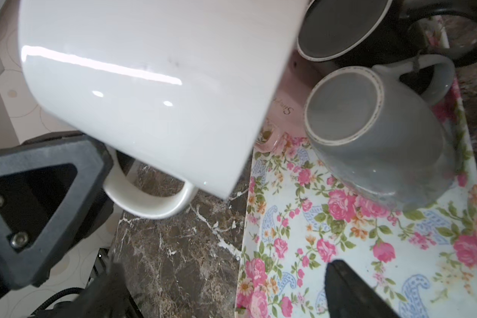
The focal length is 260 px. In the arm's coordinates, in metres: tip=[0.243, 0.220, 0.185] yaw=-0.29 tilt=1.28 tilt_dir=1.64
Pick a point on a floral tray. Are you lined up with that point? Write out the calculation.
Floral tray: at (421, 253)
Where the gripper would land if lowered straight down: (401, 301)
Offset right in the picture ≈ 0.024 m
Offset up in the picture ≈ 0.026 m
Picture right, in the arm's axes = (cos(yaw), sin(yaw)) = (cos(-0.29), sin(-0.29)) = (0.958, -0.286)
Picture up, in the arm's axes = (-sin(yaw), cos(yaw)) = (0.286, 0.958)
Move = offset right × picture right + offset up × picture up = 0.024 × (0.958, -0.286) + 0.026 × (0.286, 0.958) = (0.030, 0.018) m
Goal = tip + move = (0.243, 0.220) + (0.030, 0.018) = (0.273, 0.238) m
Length of the move = √(0.030² + 0.018²) = 0.035 m
Lined up (within 0.02 m)? 0.035 ≥ 0.02, so no
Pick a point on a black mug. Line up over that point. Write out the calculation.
Black mug: at (360, 29)
Where the gripper would land if lowered straight down: (401, 301)
Offset right in the picture ≈ 0.065 m (as if seen from straight overhead; perspective puts the point's pixel left of the landing spot)
Offset up in the picture ≈ 0.143 m
Picture right, in the arm's axes = (cos(yaw), sin(yaw)) = (cos(-0.29), sin(-0.29)) = (0.958, -0.286)
Picture up, in the arm's axes = (-sin(yaw), cos(yaw)) = (0.286, 0.958)
Move = offset right × picture right + offset up × picture up = 0.065 × (0.958, -0.286) + 0.143 × (0.286, 0.958) = (0.103, 0.118) m
Goal = tip + move = (0.243, 0.220) + (0.103, 0.118) = (0.346, 0.338) m
Length of the move = √(0.103² + 0.118²) = 0.157 m
Lined up before moving (within 0.02 m)? 0.157 ≥ 0.02, so no
